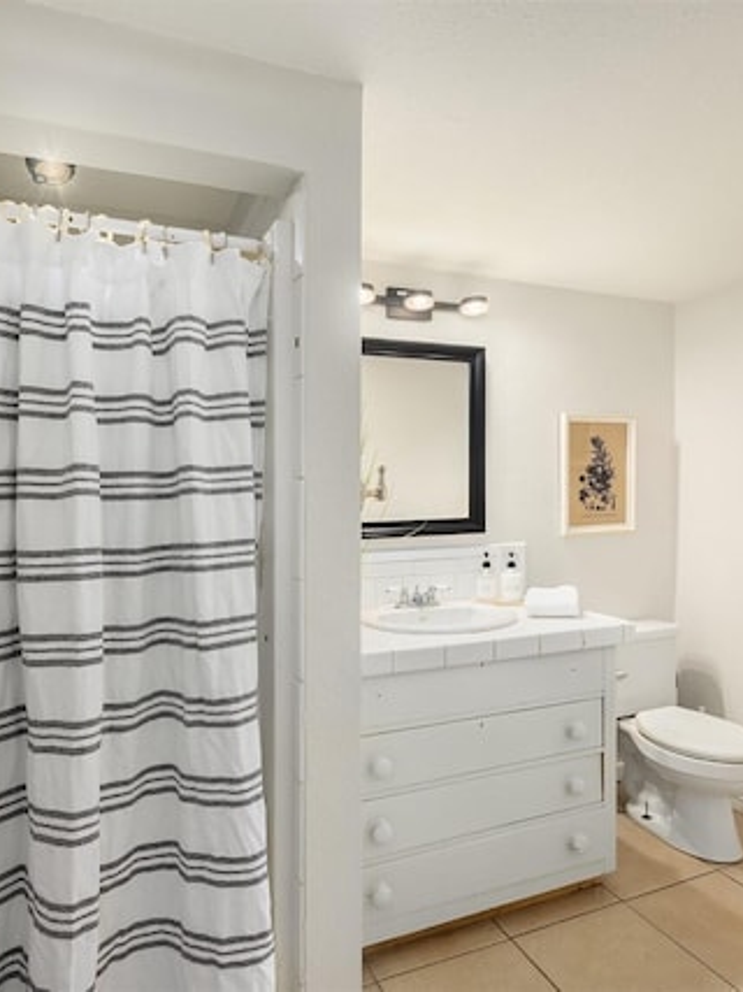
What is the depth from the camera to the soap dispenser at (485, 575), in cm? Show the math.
Edges: (485, 549), (488, 602)
True size across the line of sight ≈ 22.2 cm
Size in pixels = √((488 − 485)² + (602 − 549)²) = 53 px
Focal length ≈ 620 px
Depth = focal length × true size / size in pixels = 620 × 22.2 / 53 = 259.7 cm
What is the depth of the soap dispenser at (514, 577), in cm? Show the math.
Edges: (513, 550), (512, 604)
True size across the line of sight ≈ 22.6 cm
Size in pixels = √((513 − 512)² + (604 − 550)²) = 54 px
Depth = focal length × true size / size in pixels = 620 × 22.6 / 54 = 259.5 cm
